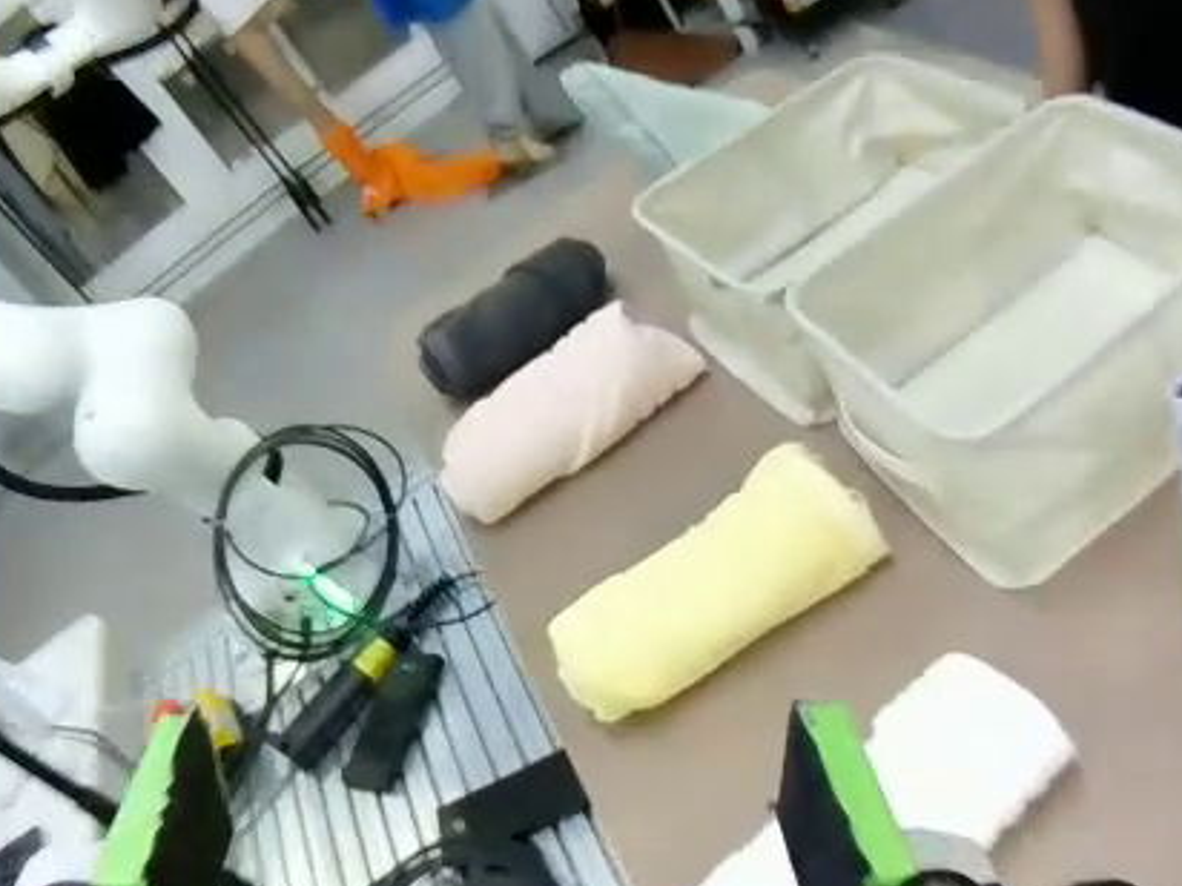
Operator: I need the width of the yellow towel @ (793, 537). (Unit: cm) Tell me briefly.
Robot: For the yellow towel @ (793, 537), the width is 7.9 centimeters.
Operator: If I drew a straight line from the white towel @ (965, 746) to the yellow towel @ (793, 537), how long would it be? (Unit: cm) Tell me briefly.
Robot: Straight-line distance, the white towel @ (965, 746) to the yellow towel @ (793, 537): 19.4 centimeters.
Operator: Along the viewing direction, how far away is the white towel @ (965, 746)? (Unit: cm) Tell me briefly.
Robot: Looking through the camera, the white towel @ (965, 746) is about 46.3 centimeters away.
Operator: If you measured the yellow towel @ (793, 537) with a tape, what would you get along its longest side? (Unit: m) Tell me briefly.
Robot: The overall length of the yellow towel @ (793, 537) works out to 0.218 meters.
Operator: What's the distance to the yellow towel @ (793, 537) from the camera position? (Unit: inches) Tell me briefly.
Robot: From where the picture was taken, the yellow towel @ (793, 537) is about 24.8 inches away.
